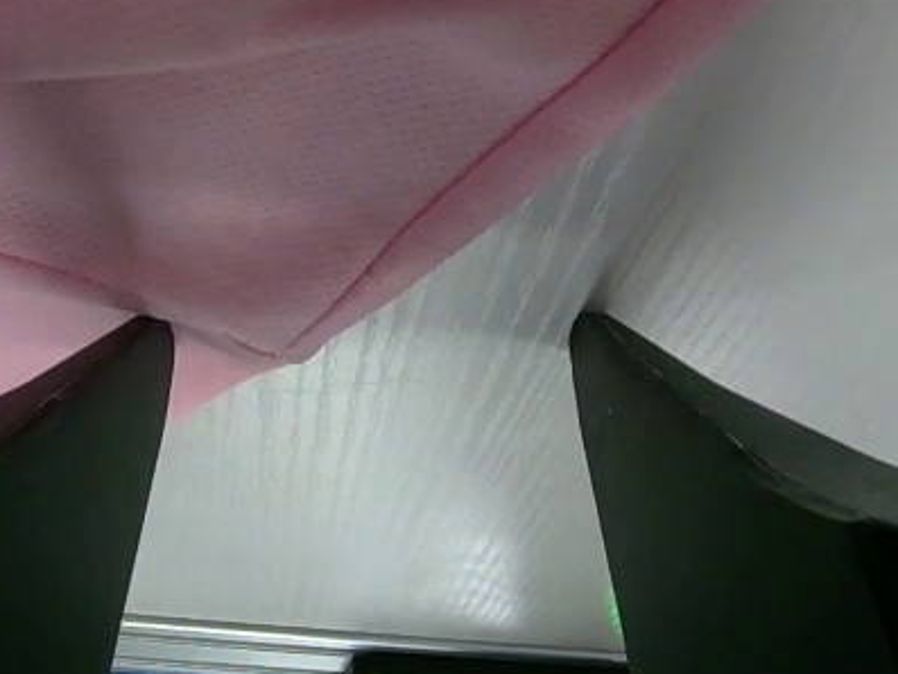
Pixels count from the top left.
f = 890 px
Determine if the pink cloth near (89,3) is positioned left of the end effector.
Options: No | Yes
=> Yes
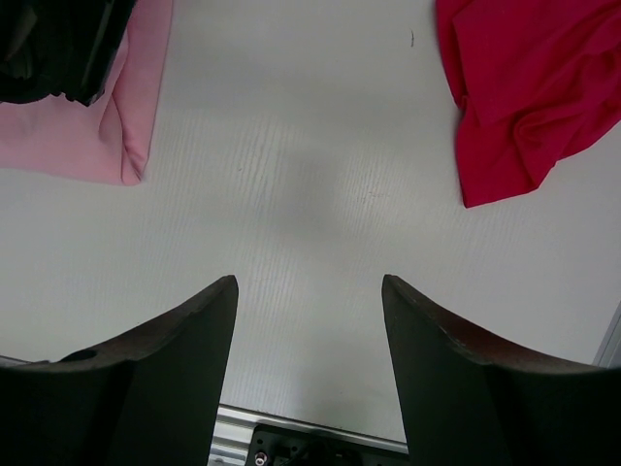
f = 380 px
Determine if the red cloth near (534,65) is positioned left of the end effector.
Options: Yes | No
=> No
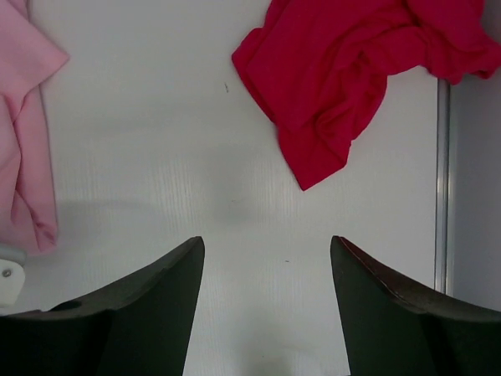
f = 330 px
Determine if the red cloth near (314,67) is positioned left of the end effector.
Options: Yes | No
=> No
